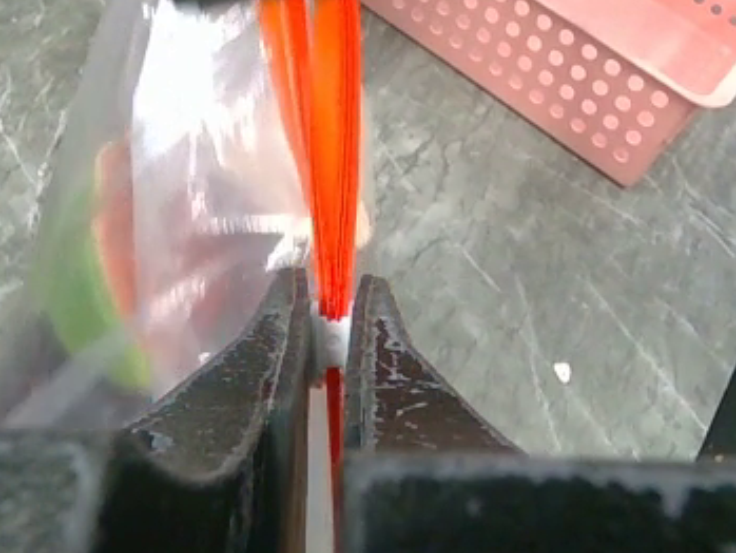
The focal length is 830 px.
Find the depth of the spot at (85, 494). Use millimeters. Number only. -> 34
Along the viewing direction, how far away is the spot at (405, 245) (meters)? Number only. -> 0.423
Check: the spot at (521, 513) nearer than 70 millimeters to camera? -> Yes.
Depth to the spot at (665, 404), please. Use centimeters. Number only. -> 40.7
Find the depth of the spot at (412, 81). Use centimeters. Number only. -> 49.1
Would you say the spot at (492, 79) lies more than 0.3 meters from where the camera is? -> Yes.
